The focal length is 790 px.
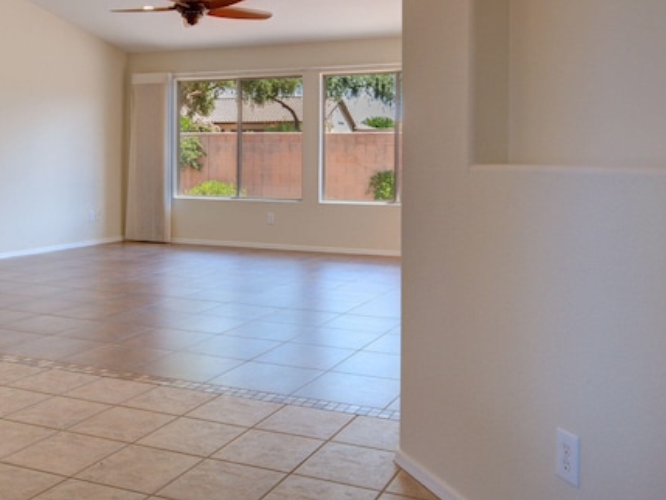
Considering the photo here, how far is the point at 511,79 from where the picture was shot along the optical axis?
7.35ft

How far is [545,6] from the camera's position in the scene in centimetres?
209

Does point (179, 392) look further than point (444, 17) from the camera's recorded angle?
Yes

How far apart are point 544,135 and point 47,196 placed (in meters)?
7.81

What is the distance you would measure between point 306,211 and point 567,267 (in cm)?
781

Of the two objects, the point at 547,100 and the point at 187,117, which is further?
the point at 187,117

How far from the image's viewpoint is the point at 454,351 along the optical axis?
7.56 feet

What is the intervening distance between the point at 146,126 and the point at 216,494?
8.32m

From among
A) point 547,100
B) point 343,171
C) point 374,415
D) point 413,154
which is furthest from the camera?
point 343,171

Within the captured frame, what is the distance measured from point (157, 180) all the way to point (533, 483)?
8.71 m

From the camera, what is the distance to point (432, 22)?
2386 millimetres

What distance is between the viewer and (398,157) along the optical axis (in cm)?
915

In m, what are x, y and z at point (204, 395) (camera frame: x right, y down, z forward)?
(-0.56, 0.63, 3.40)

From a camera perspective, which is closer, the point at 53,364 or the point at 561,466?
the point at 561,466

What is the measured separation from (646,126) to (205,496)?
1585mm

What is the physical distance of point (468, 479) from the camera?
2245 mm

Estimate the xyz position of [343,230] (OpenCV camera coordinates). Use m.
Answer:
(0.13, -0.23, 9.35)

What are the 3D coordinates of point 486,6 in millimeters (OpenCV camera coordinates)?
(422, -668, 2205)

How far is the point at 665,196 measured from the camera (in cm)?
147

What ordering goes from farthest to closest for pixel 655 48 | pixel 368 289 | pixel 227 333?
1. pixel 368 289
2. pixel 227 333
3. pixel 655 48

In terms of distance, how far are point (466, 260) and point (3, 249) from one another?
724 cm

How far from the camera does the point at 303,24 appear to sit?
8.54 meters

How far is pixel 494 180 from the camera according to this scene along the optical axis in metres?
2.08
